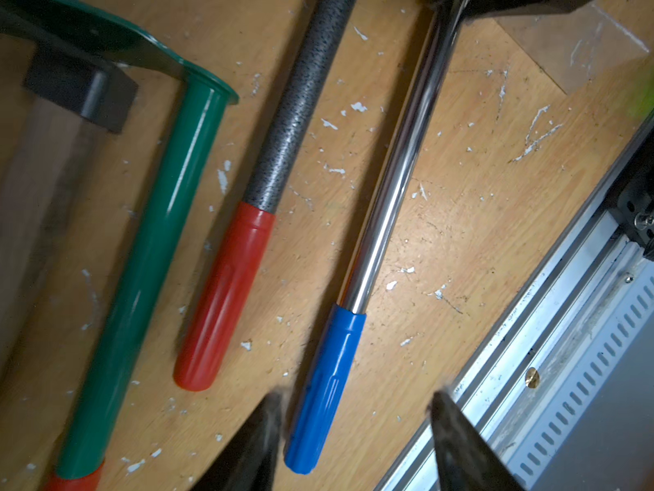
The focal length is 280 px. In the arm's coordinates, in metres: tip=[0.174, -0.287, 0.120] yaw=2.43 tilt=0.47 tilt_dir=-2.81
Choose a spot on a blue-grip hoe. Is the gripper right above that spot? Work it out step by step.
Blue-grip hoe: at (391, 179)
Where the gripper would land: (310, 310)
Offset right in the image ≈ 0.052 m
Offset up in the image ≈ 0.086 m
Image right, in the arm's axes = (cos(yaw), sin(yaw)) = (cos(2.43), sin(2.43)) = (-0.757, 0.653)
Image up, in the arm's axes = (-sin(yaw), cos(yaw)) = (-0.653, -0.757)
Move = offset right * image right + offset up * image up = 0.052 * (-0.757, 0.653) + 0.086 * (-0.653, -0.757) = (-0.096, -0.031) m
New position = tip + move = (0.174, -0.287) + (-0.096, -0.031) = (0.078, -0.318) m
Distance to move = sqrt((-0.096)^2 + (-0.031)^2) = 0.101 m
Lined up (within 0.02 m)? 0.101 >= 0.02, so no
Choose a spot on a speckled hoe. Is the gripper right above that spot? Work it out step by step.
Speckled hoe: at (288, 128)
Where the gripper would land: (310, 310)
Offset right in the image ≈ -0.015 m
Offset up in the image ≈ 0.111 m
Image right, in the arm's axes = (cos(yaw), sin(yaw)) = (cos(2.43), sin(2.43)) = (-0.757, 0.653)
Image up, in the arm's axes = (-sin(yaw), cos(yaw)) = (-0.653, -0.757)
Move = offset right * image right + offset up * image up = -0.015 * (-0.757, 0.653) + 0.111 * (-0.653, -0.757) = (-0.061, -0.094) m
New position = tip + move = (0.174, -0.287) + (-0.061, -0.094) = (0.113, -0.381) m
Distance to move = sqrt((-0.061)^2 + (-0.094)^2) = 0.112 m
Lined up (within 0.02 m)? 0.112 >= 0.02, so no
